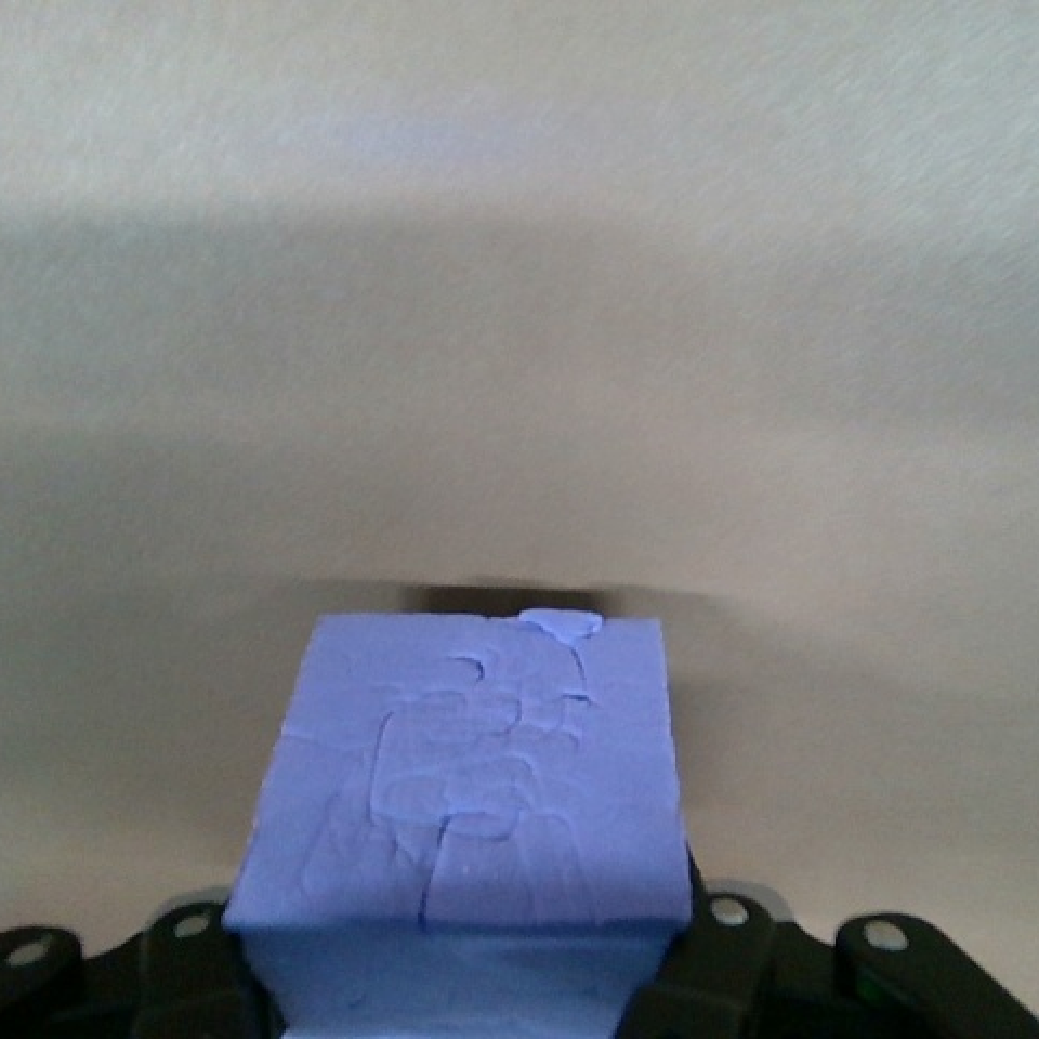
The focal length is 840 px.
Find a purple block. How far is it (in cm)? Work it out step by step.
Pixel: (464, 866)
Endpoints: (256, 822), (680, 822)
Apparent size = 680 - 256 = 424 px
Physical size ≈ 5.9 cm
Depth = focal length × physical size / apparent size = 840 × 5.9 / 424 = 11.7 cm
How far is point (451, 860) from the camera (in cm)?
11.2
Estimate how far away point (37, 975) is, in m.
0.100
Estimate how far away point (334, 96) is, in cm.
14.1
